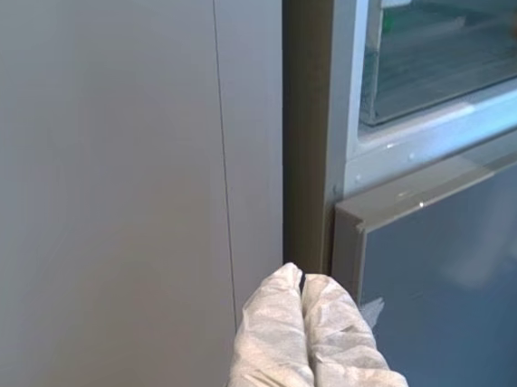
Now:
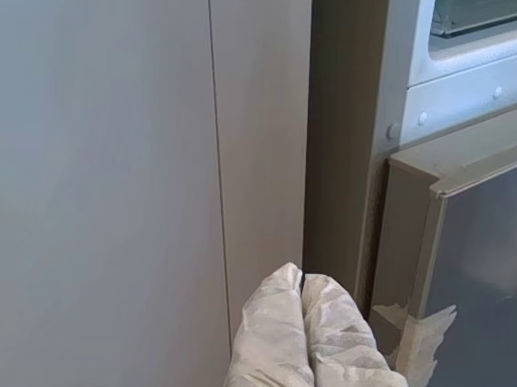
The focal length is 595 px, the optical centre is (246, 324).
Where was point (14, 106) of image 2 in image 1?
[117, 193]
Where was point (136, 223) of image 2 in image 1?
[178, 251]
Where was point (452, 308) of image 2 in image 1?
[379, 300]
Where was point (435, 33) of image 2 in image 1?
[365, 124]
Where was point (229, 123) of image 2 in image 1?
[233, 191]
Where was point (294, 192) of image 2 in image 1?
[275, 227]
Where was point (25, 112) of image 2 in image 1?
[122, 195]
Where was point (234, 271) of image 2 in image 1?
[237, 278]
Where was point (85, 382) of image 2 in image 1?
[144, 349]
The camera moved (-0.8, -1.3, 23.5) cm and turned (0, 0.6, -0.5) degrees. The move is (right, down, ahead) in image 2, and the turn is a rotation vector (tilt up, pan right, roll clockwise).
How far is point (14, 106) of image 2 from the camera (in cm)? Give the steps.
Match in image 1: (117, 193)
Lens distortion: small
With the camera's turn undone = (117, 193) rotated by (0, -0.6, 0.5) degrees = (112, 192)
Parallax in x = 112 − 14 = 98 px
Pixels from centre = 112 − 246 = -134 px
Depth = (focal length × move right − pixels from centre × move ahead) ÷ parallax = (595 × (-0.8) − (-134) × 23.5) ÷ 98 = (-476 − (-3149)) ÷ 98 = 2673 ÷ 98 = 27.3 cm
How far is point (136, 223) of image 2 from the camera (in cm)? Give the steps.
Match in image 1: (178, 251)
Lens distortion: small
With the camera's turn undone = (178, 251) rotated by (0, -0.6, 0.5) degrees = (172, 250)
Parallax in x = 172 − 136 = 36 px
Pixels from centre = 172 − 246 = -74 px
Depth = (focal length × move right − pixels from centre × move ahead) ÷ parallax = (595 × (-0.8) − (-74) × 23.5) ÷ 36 = (-476 − (-1739)) ÷ 36 = 1263 ÷ 36 = 35.1 cm
